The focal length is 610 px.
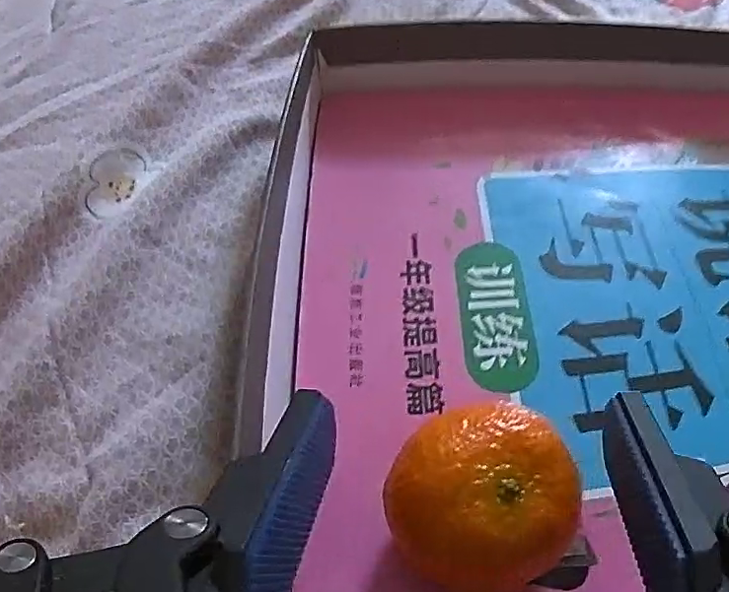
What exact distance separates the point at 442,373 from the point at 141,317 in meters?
0.092

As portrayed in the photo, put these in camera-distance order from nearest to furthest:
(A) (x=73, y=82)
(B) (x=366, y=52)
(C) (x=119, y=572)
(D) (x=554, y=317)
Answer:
(C) (x=119, y=572) < (D) (x=554, y=317) < (B) (x=366, y=52) < (A) (x=73, y=82)

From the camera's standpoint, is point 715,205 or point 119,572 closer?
point 119,572

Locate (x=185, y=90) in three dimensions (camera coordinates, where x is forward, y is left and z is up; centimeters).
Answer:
(23.6, 7.7, 8.3)

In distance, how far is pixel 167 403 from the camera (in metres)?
0.161

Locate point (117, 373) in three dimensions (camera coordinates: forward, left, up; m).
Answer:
(0.167, 0.073, -0.023)

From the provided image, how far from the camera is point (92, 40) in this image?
27.2 centimetres

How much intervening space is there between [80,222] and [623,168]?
19.4 centimetres

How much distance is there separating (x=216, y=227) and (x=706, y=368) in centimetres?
15.8

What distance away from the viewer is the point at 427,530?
111 mm

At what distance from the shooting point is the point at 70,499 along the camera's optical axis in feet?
0.478

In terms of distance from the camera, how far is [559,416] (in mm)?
149

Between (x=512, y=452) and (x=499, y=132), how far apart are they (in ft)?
0.455

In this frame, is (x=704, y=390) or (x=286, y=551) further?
(x=704, y=390)

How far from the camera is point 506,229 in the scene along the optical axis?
0.620ft

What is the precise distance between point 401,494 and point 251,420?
0.126 ft

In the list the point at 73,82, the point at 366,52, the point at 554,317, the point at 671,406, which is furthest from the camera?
the point at 73,82

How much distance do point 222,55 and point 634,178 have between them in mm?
180

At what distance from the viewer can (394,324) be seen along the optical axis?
172mm

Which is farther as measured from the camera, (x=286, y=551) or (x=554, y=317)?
(x=554, y=317)

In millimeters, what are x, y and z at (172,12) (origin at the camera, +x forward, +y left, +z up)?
(279, 104, 141)

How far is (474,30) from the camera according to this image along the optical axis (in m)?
0.218

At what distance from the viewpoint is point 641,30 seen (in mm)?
213
